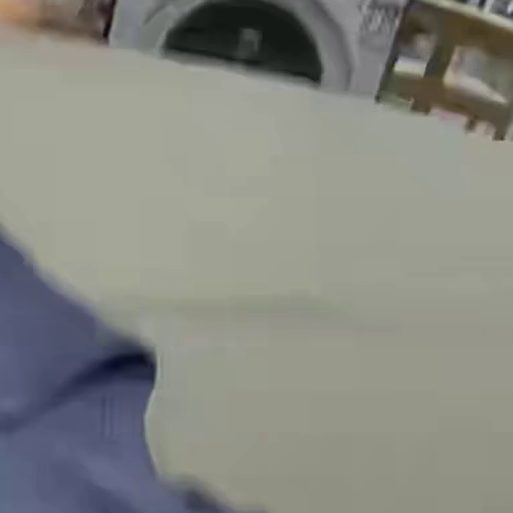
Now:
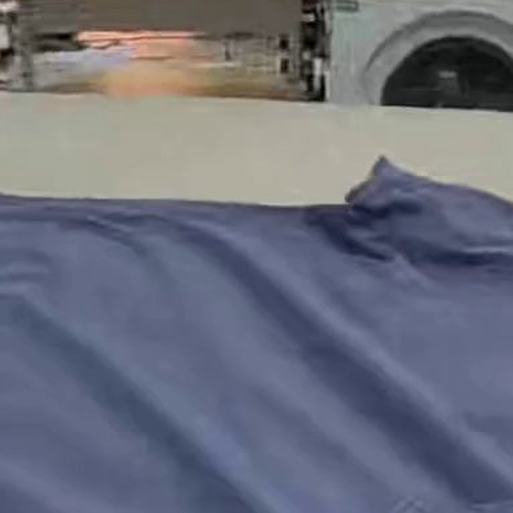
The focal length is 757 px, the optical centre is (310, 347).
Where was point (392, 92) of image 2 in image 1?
[177, 43]
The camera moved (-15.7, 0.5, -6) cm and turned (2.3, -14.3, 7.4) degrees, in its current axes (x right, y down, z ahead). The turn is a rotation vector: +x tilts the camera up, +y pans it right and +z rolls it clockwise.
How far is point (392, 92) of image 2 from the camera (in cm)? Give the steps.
In image 1: (177, 43)
Lens distortion: too large to triangulate
Depth by eye ≈ 163.1 cm
